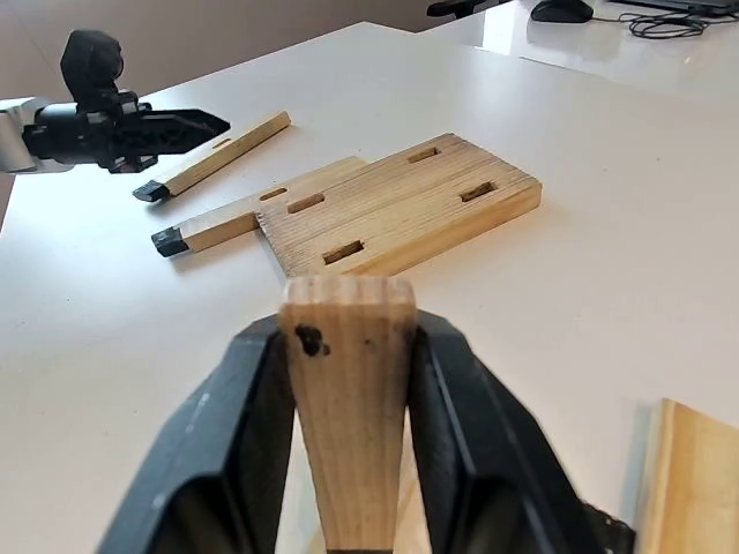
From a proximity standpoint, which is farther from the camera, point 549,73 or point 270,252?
point 549,73

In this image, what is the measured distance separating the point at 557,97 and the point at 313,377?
0.540 m

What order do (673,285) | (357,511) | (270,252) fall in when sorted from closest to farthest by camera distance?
(357,511) < (673,285) < (270,252)

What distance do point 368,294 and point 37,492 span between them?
27.9 centimetres

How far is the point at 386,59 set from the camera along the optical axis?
64.5 cm

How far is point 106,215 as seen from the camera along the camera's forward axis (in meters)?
0.430

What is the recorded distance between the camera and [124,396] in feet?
0.841

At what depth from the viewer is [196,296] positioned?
1.034 ft

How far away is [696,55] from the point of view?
0.486m

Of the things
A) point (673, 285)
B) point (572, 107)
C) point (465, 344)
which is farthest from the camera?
point (572, 107)

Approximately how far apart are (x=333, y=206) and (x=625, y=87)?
0.426m

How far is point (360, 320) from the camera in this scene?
3.02 inches

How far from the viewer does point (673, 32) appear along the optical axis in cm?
54.5

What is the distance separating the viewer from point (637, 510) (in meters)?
0.170

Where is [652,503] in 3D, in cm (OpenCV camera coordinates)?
(13.7, 9.7, 16.3)

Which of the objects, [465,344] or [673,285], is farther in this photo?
[673,285]

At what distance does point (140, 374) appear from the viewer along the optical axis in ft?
0.879

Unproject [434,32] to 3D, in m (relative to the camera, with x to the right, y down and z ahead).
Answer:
(0.152, -0.532, 0.709)

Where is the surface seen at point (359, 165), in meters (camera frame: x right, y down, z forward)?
(0.000, -0.144, 0.385)

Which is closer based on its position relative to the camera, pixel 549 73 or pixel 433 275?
pixel 433 275

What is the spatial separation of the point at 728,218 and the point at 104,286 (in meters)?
0.556

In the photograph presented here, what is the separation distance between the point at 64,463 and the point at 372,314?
0.270m

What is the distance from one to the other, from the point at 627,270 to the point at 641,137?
0.207m
